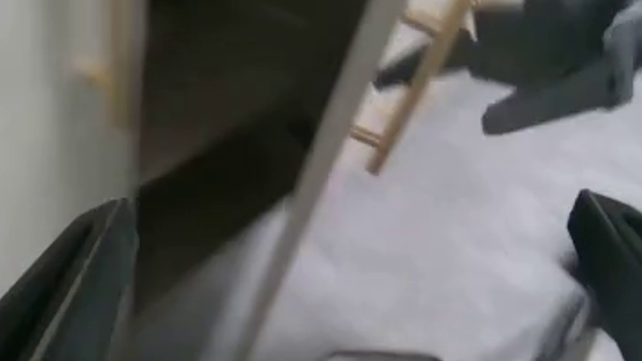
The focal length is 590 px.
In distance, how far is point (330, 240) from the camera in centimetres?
109.2

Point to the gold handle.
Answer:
(425, 75)

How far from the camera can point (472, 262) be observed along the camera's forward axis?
3.794 ft

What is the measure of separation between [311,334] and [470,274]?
0.358 m

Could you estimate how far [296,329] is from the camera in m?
0.963

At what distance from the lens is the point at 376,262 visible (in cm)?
109.2

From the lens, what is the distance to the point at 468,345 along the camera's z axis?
1041mm

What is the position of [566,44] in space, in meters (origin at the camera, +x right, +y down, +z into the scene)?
(0.137, -0.075, 0.341)

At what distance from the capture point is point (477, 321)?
107.8cm

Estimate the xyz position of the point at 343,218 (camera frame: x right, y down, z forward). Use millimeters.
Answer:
(43, 73, 1119)

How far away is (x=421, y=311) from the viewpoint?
1050mm

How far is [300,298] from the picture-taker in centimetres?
100.1
